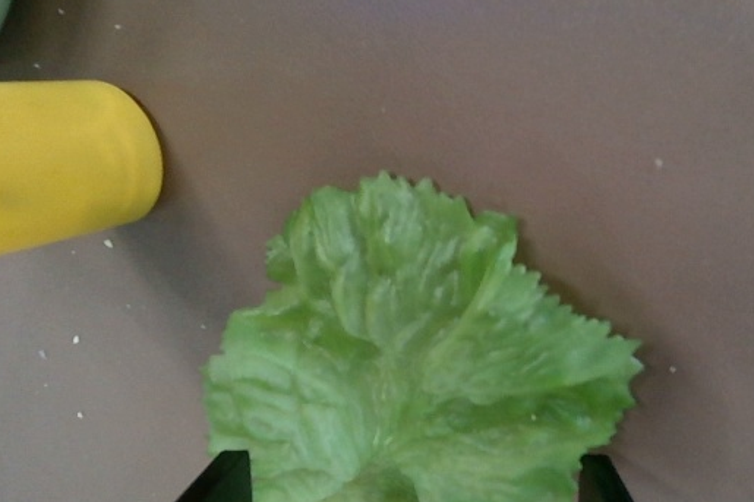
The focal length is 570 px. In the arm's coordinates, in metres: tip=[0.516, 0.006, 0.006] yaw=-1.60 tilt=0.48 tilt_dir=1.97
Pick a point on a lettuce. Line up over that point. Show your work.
Lettuce: at (416, 400)
Going straight down, the gripper lands at: (420, 466)
Error right in the image: about 0.000 m
Error up in the image: about 0.022 m
Image right, in the arm's axes = (cos(yaw), sin(yaw)) = (cos(-1.60), sin(-1.60)) = (-0.029, -1.000)
Image up, in the arm's axes = (-sin(yaw), cos(yaw)) = (1.000, -0.029)
Move = error right * image right + error up * image up = 0.000 * (-0.029, -1.000) + 0.022 * (1.000, -0.029) = (0.022, -0.001) m
New position = tip + move = (0.516, 0.006) + (0.022, -0.001) = (0.538, 0.005) m
Length of the move = sqrt(0.022^2 + (-0.001)^2) = 0.022 m
Lined up to begin with (within 0.02 m)? 0.022 >= 0.02, so no
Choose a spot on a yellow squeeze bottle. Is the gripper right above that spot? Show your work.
Yellow squeeze bottle: at (71, 147)
Going straight down, the gripper lands at: (420, 466)
Error right in the image: about -0.100 m
Error up in the image: about 0.090 m
Image right, in the arm's axes = (cos(yaw), sin(yaw)) = (cos(-1.60), sin(-1.60)) = (-0.029, -1.000)
Image up, in the arm's axes = (-sin(yaw), cos(yaw)) = (1.000, -0.029)
Move = error right * image right + error up * image up = -0.100 * (-0.029, -1.000) + 0.090 * (1.000, -0.029) = (0.093, 0.097) m
New position = tip + move = (0.516, 0.006) + (0.093, 0.097) = (0.609, 0.103) m
Length of the move = sqrt(0.093^2 + 0.097^2) = 0.134 m
Lined up (within 0.02 m)? 0.134 >= 0.02, so no
